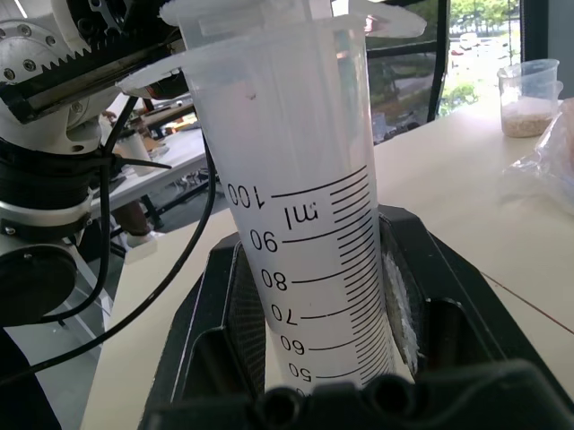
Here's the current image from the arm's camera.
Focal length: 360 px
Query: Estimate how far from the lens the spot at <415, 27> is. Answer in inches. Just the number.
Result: 2.8
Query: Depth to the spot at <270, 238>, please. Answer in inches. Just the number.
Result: 2.8
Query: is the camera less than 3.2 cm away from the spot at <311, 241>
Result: no
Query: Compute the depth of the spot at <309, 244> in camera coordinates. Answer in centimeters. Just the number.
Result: 7.0
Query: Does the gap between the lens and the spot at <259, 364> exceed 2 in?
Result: yes
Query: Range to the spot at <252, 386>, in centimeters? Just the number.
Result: 6.4
